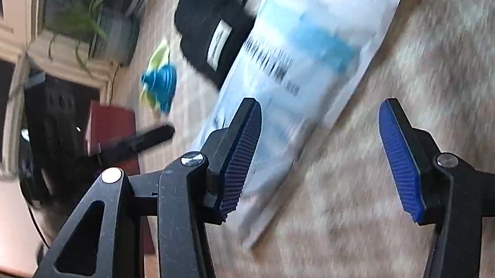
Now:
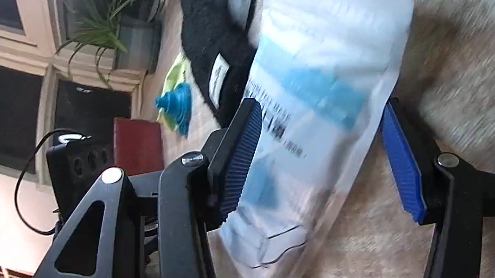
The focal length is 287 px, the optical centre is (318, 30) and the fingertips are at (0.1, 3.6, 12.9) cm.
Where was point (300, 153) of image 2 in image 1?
[297, 90]
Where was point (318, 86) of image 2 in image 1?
[319, 40]
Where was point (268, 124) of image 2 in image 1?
[271, 70]
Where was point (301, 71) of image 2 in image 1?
[306, 28]
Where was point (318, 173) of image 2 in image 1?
[310, 107]
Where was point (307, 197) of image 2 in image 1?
[297, 128]
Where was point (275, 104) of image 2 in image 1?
[279, 51]
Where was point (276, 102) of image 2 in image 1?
[280, 50]
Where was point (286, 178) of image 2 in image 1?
[281, 113]
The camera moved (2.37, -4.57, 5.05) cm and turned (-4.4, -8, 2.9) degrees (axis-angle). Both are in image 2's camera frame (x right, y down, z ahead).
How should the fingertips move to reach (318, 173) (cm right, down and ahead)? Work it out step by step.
Match in image 1: (310, 107)
Lens distortion: too large to triangulate
Depth ≈ 13.0 cm
Right of the camera ≈ 0.0 cm
Down from the camera ≈ 7.1 cm
From the fingertips = (right, down, depth) - fingertips = (0.0, 7.1, 13.0) - (0.1, 3.6, 12.9) = (-0.1, 3.5, 0.1) cm
Between the fingers? no
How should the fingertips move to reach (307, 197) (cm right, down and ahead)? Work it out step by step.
Match in image 1: (297, 128)
Lens distortion: too large to triangulate
Depth ≈ 13.3 cm
Right of the camera ≈ -0.6 cm
Down from the camera ≈ 8.8 cm
From the fingertips = (right, down, depth) - fingertips = (-0.6, 8.8, 13.3) - (0.1, 3.6, 12.9) = (-0.7, 5.2, 0.4) cm
Between the fingers? no
